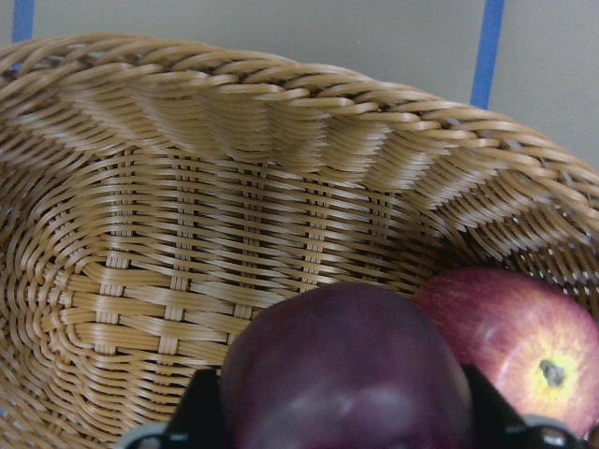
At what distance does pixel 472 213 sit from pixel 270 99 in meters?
0.111

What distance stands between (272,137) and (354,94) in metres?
0.046

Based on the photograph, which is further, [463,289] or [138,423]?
[138,423]

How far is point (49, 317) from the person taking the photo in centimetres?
21.9

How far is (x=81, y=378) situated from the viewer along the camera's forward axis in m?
0.224

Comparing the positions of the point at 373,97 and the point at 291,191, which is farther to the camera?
the point at 291,191

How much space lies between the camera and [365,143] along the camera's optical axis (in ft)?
0.579

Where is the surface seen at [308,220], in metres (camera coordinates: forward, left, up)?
(0.218, -0.003, 0.002)

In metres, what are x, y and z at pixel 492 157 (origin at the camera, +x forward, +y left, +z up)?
(0.160, -0.070, 0.025)

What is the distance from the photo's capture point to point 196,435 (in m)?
0.107

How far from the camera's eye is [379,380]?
0.112 metres

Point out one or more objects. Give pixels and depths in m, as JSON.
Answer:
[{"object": "dark purple apple", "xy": [345, 369], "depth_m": 0.113}, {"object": "red apple", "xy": [524, 337], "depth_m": 0.156}]

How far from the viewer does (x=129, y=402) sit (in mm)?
226

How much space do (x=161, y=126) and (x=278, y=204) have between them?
6.5 cm

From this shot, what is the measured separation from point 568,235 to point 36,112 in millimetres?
217

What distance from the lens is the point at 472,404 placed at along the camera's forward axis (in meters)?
0.123

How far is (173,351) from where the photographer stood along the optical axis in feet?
0.733

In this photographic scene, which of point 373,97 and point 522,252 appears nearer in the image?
point 373,97
